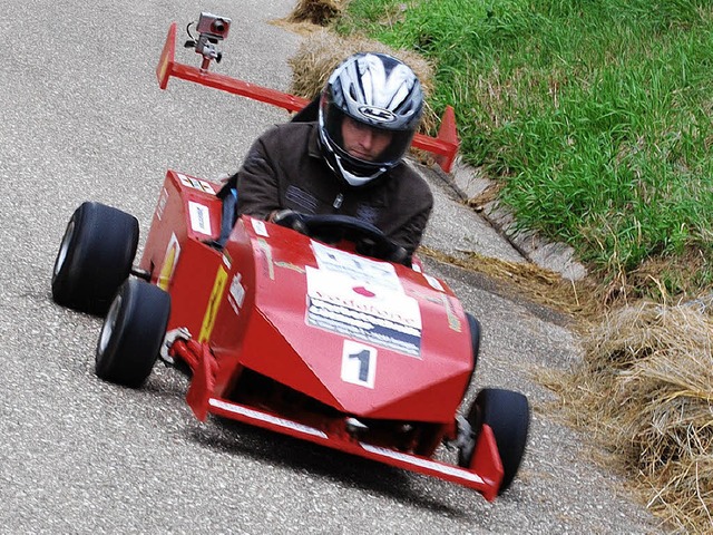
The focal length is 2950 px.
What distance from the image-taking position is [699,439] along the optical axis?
12977 millimetres

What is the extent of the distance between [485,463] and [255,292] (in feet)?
3.56

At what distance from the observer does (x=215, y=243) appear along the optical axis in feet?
39.7

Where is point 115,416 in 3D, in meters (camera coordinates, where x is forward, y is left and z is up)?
(10.16, 0.83, -0.51)

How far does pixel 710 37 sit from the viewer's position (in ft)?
83.6

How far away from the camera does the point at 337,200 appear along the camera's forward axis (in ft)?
40.5

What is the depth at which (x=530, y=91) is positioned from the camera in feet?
81.4

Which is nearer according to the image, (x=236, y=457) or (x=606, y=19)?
(x=236, y=457)

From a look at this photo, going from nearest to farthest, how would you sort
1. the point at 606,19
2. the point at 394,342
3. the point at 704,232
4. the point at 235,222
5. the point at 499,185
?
the point at 394,342
the point at 235,222
the point at 704,232
the point at 499,185
the point at 606,19

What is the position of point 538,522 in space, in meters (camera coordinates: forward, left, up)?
(11.22, -0.69, -0.97)

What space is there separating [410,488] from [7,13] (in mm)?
16157

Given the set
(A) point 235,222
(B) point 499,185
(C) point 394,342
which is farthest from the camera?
(B) point 499,185

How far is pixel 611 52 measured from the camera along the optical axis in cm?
2584

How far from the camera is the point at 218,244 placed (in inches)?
477

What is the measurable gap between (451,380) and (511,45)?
57.1ft

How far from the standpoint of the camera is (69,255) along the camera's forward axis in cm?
1228

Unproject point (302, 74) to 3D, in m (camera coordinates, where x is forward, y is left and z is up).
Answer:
(26.73, 0.49, 1.75)

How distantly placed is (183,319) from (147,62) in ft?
45.9

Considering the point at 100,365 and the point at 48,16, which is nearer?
the point at 100,365

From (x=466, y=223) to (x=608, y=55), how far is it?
4000 mm

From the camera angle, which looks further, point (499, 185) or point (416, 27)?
point (416, 27)

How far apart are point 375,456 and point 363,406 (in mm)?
236

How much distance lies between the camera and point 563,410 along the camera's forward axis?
49.1 feet
